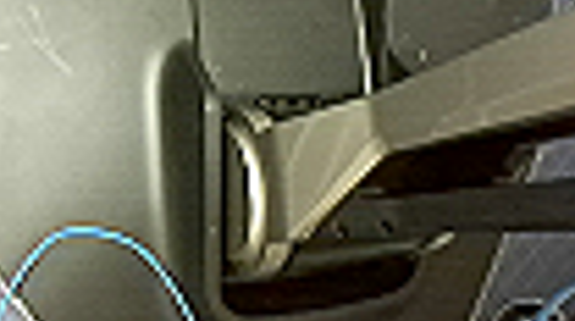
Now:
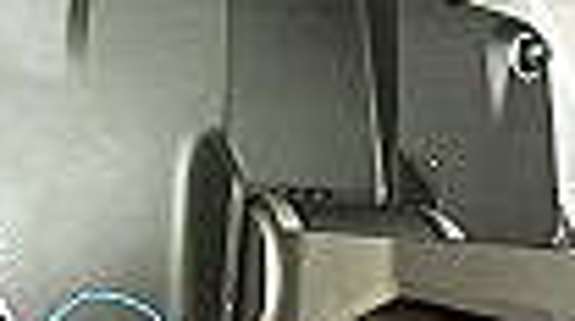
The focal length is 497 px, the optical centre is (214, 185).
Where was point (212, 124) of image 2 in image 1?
[181, 36]
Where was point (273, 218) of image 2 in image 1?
[251, 129]
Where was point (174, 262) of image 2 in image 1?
[152, 191]
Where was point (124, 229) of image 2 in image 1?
[94, 159]
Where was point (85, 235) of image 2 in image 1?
[53, 169]
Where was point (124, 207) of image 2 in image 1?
[91, 135]
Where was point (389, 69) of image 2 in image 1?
out of view
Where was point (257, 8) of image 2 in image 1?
out of view
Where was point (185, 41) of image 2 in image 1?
out of view
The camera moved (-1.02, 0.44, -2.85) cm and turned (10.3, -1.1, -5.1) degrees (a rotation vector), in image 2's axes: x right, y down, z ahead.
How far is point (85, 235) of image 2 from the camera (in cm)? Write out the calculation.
In image 1: (53, 169)
Lens distortion: small
Corrected for the turn = (53, 169) rotated by (-10.3, 1.1, 5.1) degrees = (60, 245)
Parallax in x = 60 - 85 = -25 px
Pixels from centre = 60 - 214 = -154 px
Depth = (focal length * move right - pixels from centre * move ahead) / parallax = (497 * (-1.02) - (-154) * (-2.85)) / (-25) = (-506.94 - 438.9) / (-25) = -945.84 / (-25) = 37.8 cm
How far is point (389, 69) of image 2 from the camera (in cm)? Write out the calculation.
In image 1: out of view, so can't triangulate
Depth ~ 51.2 cm
